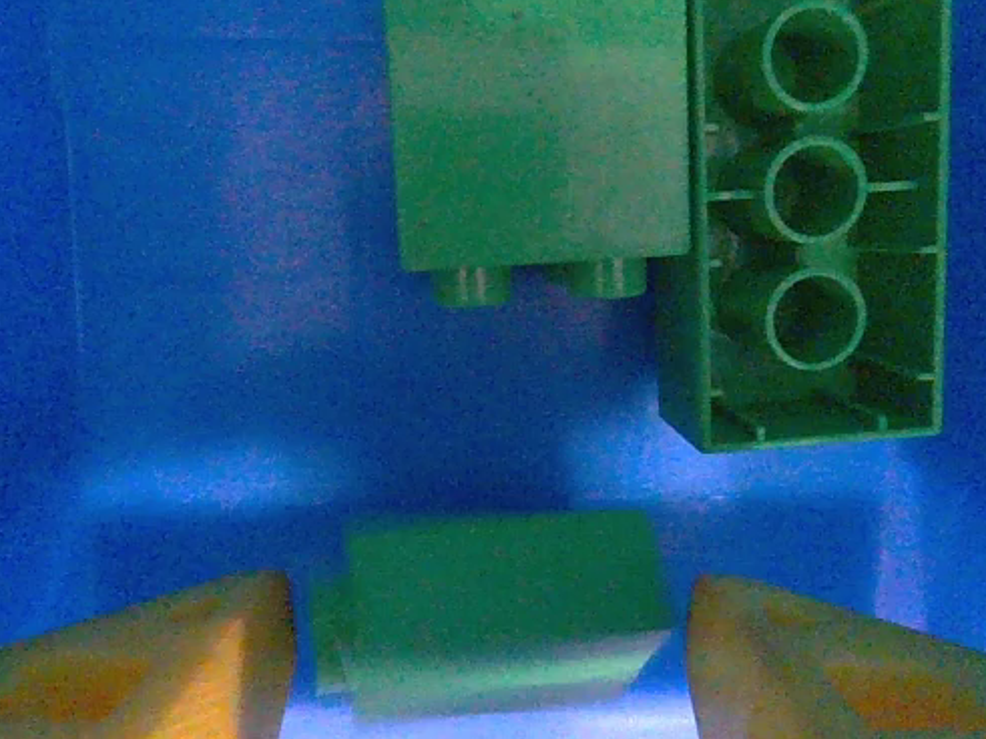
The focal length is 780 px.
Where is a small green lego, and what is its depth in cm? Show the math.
Pixel: (488, 613)
Edges: (308, 626), (670, 602)
Size in pixels = √((670 - 308)² + (626 - 602)²) = 363 px
Real size ≈ 4.5 cm
Distance from the camera = focal length · real size / size in pixels = 780 · 4.5 / 363 = 9.7 cm
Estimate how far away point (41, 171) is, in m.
0.103
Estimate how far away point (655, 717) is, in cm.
12.6
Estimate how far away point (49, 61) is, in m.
0.105
